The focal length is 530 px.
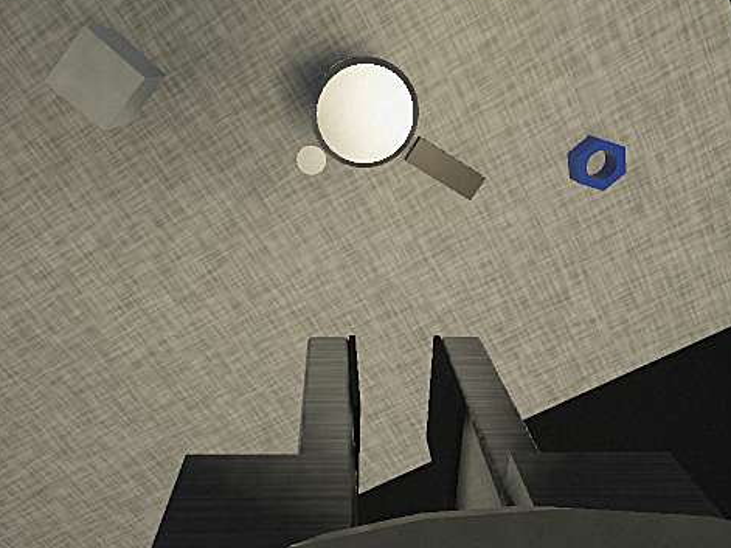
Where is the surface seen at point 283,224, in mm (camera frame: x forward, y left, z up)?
(465, 74, 44)

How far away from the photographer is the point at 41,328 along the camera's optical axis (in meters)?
0.493

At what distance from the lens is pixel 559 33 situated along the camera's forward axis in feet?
1.364

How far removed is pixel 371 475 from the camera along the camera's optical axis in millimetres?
580

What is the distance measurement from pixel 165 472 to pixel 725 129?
624 mm

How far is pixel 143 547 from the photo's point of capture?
0.606 metres

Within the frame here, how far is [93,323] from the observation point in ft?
1.621

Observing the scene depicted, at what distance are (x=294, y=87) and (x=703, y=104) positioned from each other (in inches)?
13.30

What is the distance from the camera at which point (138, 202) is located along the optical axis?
1.479 feet

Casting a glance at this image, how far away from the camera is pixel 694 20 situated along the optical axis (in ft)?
1.371

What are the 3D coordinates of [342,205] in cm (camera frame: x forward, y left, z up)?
(46.1, 2.1, 6.0)

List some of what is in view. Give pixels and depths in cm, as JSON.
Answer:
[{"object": "block", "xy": [444, 168], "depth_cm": 44.1}, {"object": "can", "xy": [363, 112], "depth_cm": 31.4}, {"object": "nut", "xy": [607, 169], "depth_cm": 45.1}, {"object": "cube", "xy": [104, 76], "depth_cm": 36.3}, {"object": "coin", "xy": [311, 160], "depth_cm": 44.3}]

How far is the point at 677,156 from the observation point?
1.508 ft

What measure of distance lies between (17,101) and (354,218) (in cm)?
29.3
